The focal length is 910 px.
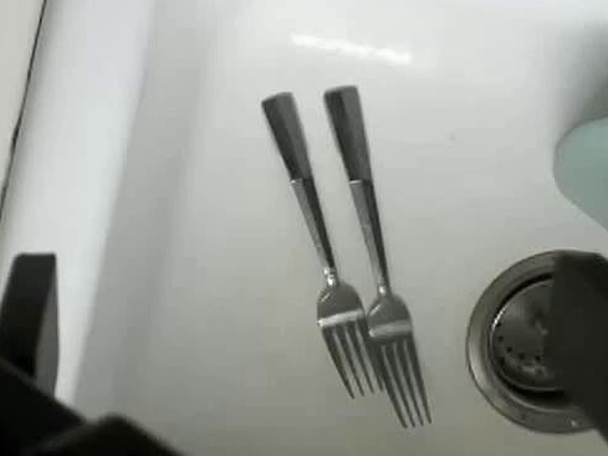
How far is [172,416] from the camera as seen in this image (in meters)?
0.57

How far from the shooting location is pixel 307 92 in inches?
22.16

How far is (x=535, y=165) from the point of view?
1.930 ft

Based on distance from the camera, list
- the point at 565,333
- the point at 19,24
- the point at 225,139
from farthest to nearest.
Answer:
the point at 225,139 → the point at 19,24 → the point at 565,333

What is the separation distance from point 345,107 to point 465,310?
0.15 meters

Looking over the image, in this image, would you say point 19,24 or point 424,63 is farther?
point 424,63

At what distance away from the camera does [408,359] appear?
593 millimetres

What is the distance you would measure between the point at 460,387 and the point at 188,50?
27.1 cm

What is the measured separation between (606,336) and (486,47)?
0.44m

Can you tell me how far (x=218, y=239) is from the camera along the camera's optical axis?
1.857 ft

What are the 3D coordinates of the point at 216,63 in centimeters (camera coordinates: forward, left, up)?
(53.6, 5.1, 9.7)

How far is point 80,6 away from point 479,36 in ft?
0.95

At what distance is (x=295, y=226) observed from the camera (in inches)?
22.65

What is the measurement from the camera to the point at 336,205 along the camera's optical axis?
22.78 inches

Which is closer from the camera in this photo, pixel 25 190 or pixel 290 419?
pixel 25 190

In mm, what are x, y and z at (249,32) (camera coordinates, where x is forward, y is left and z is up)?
(536, 32, 115)

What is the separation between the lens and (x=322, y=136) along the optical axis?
57.1 cm

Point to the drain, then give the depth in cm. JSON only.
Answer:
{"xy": [517, 341], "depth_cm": 60.7}
